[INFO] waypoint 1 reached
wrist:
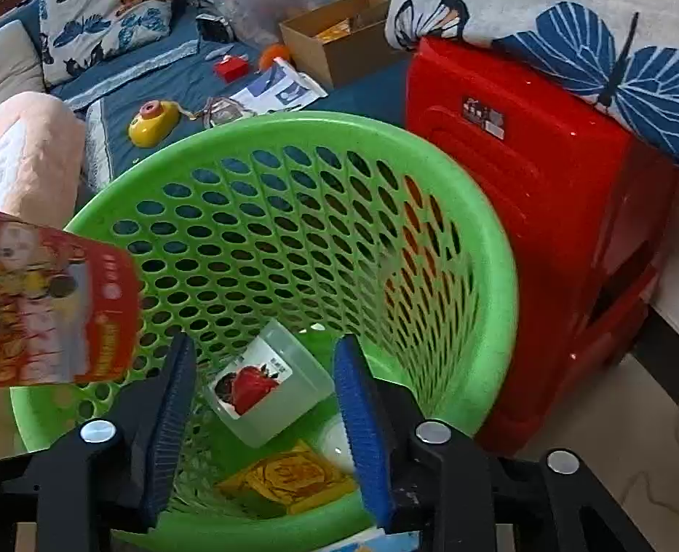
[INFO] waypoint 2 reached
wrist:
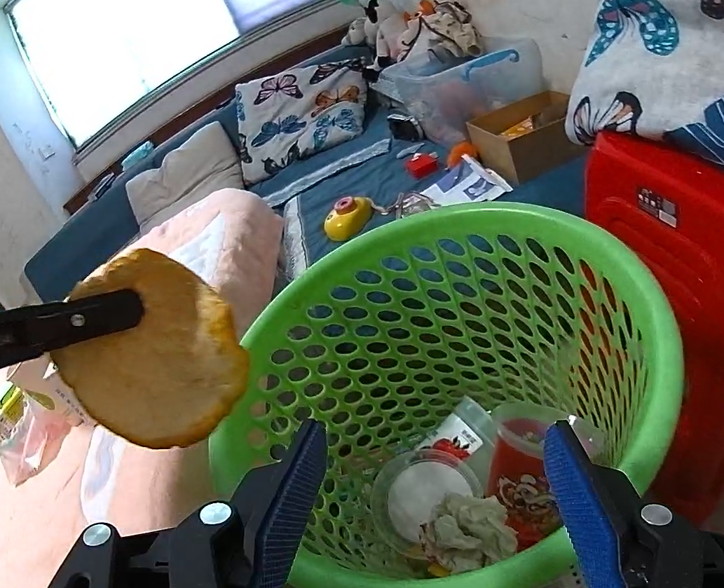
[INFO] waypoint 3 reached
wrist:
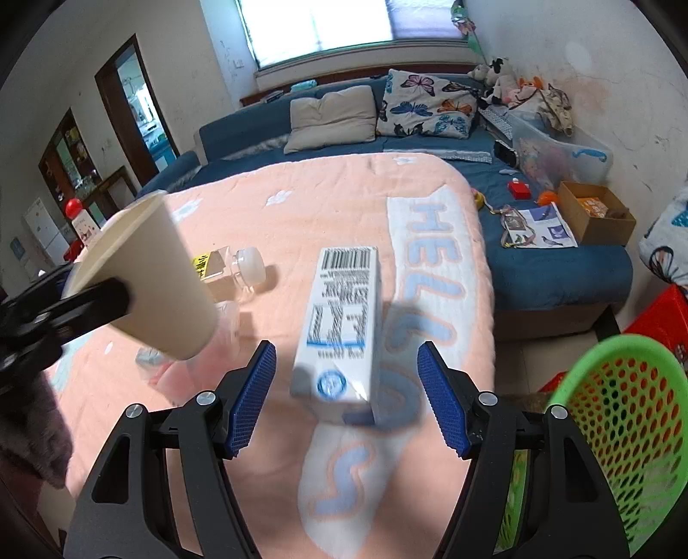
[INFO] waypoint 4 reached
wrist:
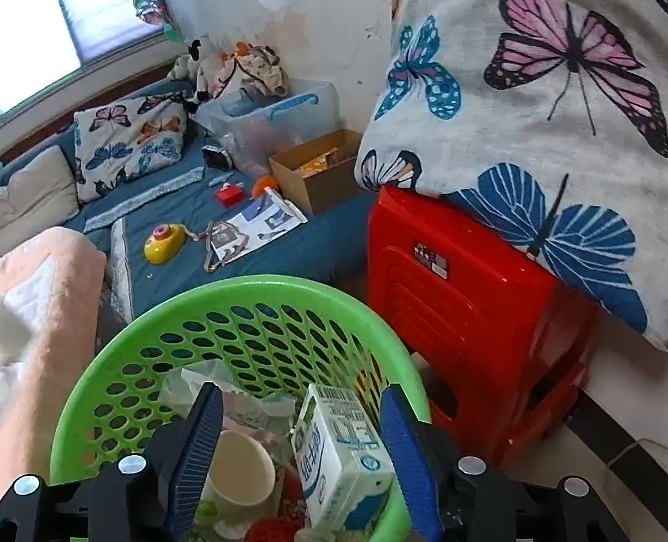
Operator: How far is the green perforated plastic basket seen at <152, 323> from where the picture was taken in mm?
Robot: 292
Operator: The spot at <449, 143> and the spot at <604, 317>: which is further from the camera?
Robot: spot at <604, 317>
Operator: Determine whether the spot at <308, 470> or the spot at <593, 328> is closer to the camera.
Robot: spot at <308, 470>
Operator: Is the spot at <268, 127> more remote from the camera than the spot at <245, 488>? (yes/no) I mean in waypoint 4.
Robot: Yes
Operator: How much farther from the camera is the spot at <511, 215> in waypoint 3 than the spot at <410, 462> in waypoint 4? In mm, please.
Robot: 625
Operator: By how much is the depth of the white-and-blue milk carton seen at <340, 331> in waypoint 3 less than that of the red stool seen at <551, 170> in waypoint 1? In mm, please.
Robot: 215
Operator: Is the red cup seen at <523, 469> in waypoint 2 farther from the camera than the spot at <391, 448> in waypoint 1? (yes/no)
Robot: Yes
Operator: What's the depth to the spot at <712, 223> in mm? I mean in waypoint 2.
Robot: 277
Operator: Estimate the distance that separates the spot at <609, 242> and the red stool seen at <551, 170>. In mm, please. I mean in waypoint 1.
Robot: 103
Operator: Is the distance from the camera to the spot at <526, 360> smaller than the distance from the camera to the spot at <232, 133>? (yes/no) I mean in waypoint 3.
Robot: Yes
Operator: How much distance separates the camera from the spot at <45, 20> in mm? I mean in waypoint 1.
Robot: 1289
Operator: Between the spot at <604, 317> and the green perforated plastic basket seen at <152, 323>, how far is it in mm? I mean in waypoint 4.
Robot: 709
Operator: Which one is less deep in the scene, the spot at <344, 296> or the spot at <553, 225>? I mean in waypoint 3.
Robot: spot at <344, 296>
